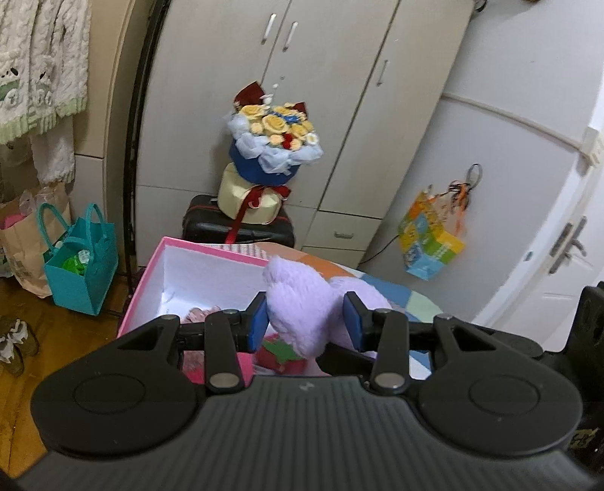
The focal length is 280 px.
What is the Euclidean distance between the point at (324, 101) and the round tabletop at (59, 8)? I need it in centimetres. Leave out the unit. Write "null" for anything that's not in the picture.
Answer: null
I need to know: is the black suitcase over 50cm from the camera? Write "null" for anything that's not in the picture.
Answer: yes
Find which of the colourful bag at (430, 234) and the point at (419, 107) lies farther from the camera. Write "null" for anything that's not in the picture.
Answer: point at (419, 107)
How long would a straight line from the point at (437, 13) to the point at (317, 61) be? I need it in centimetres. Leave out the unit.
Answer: 56.7
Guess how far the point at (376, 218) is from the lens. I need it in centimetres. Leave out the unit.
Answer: 128.2
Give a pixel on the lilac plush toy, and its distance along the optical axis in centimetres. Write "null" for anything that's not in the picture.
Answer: (302, 302), 14.5cm
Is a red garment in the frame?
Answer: no
